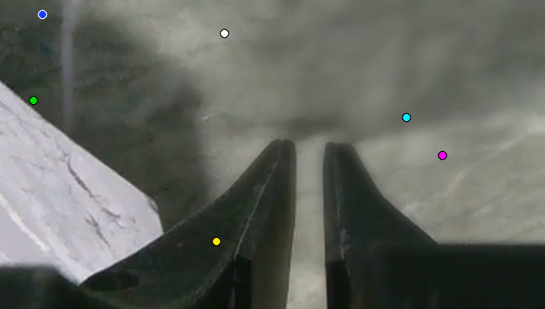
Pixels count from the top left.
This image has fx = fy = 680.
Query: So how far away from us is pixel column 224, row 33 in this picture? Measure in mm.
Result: 146 mm.
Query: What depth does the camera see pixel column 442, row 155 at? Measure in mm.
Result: 160 mm.
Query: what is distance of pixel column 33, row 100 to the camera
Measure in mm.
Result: 156 mm.
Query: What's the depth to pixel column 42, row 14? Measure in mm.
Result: 146 mm.
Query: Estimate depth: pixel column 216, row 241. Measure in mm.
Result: 91 mm.
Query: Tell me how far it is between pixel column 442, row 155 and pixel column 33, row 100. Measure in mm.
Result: 95 mm.
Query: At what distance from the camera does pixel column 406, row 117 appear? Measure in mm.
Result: 155 mm.
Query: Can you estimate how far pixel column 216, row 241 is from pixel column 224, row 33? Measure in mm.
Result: 67 mm.
